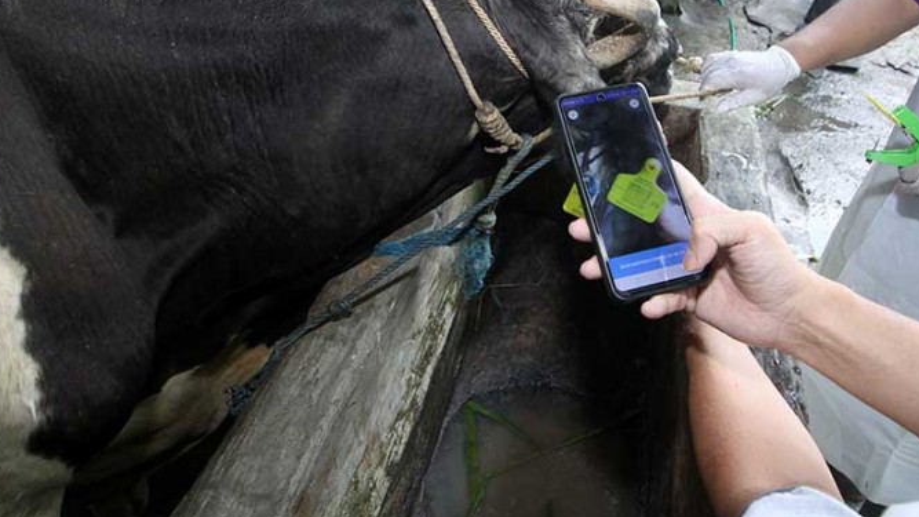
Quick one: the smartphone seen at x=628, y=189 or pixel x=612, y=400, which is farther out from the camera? Pixel x=612, y=400 is more distant.
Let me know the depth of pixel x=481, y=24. Its depth is about 77.5 cm.
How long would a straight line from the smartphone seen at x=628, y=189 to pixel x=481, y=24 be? roughly 23.8 cm
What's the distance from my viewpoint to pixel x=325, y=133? The depth is 74.7 cm.
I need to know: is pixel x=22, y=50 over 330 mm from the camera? yes
